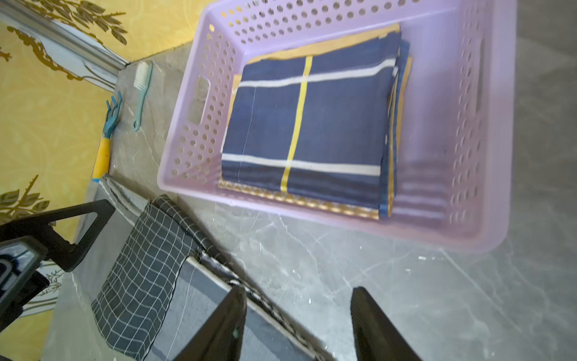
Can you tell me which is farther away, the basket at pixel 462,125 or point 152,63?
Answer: That would be point 152,63.
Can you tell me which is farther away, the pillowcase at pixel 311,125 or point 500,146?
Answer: That would be the pillowcase at pixel 311,125.
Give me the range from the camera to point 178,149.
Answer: About 27.5 cm.
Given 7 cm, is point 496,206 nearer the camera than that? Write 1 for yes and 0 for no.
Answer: 0
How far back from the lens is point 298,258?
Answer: 24.9 cm from the camera.
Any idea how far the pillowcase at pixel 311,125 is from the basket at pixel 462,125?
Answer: About 14.6 cm, straight-line.
